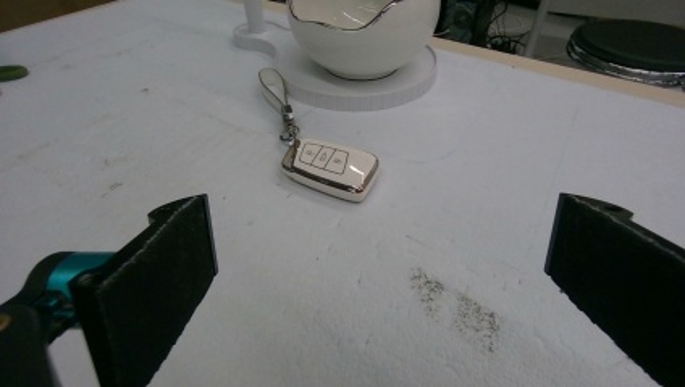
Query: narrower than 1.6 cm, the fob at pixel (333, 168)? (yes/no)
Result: No
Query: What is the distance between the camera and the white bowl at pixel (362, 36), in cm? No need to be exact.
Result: 27 cm
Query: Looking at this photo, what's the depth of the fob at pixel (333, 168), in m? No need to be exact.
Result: 0.23 m
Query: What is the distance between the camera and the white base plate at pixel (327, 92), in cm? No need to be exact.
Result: 31 cm
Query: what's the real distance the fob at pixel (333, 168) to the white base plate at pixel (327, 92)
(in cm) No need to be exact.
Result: 11 cm
